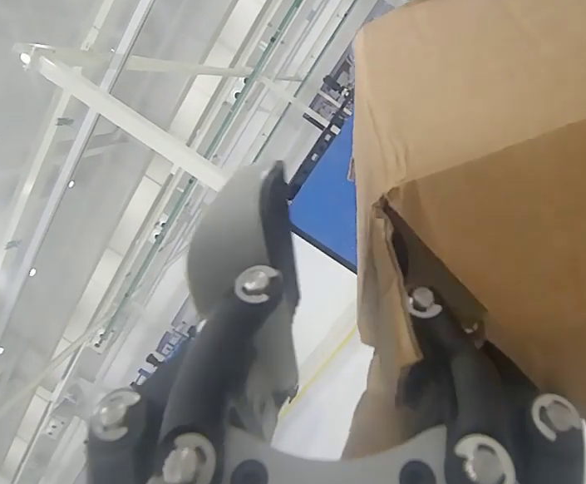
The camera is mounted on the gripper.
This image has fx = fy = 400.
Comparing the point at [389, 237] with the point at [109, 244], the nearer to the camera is the point at [389, 237].
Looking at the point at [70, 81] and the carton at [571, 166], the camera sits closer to the carton at [571, 166].
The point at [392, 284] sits 0.09 meters from the camera.
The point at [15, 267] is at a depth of 5.74 meters.
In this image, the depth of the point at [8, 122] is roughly 4.56 meters.
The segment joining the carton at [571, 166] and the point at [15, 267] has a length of 6.85 meters.
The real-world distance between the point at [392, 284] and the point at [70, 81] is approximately 4.74 meters.
